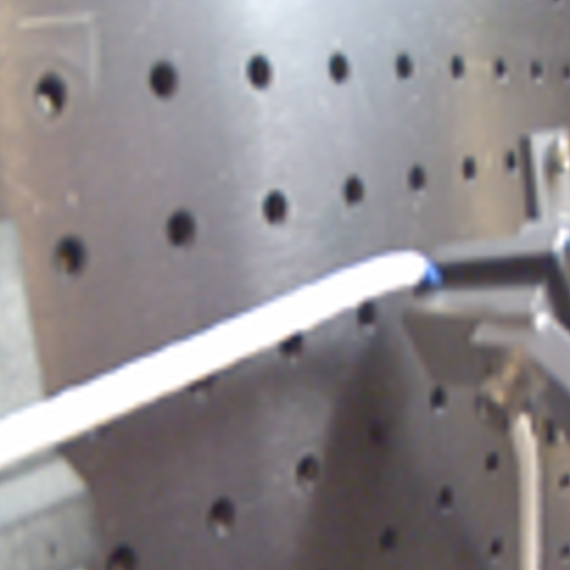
How distant is the spot at (x=338, y=64) from the spot at (x=282, y=237)? Measure in meters. Answer in a sentence.

The Euclidean distance from the spot at (x=282, y=237) to the spot at (x=338, y=64) measures 0.042 m.

distance camera the spot at (x=477, y=75)
Measure in meters. Answer in a sentence.

The image puts the spot at (x=477, y=75) at a depth of 0.184 m.

Has the spot at (x=338, y=64) got more than 0.09 m of space between it and the camera?

yes

Find the real distance, not the image one, between the spot at (x=231, y=405) and the spot at (x=120, y=449). Measure in meters. Answer in a sentence.

Measured in 3D, the distance from the spot at (x=231, y=405) to the spot at (x=120, y=449) is 0.027 m.

The spot at (x=231, y=405) or the spot at (x=544, y=215): which one is farther away from the camera? Answer in a sentence.

Out of the spot at (x=231, y=405) and the spot at (x=544, y=215), the one further from the camera is the spot at (x=544, y=215).

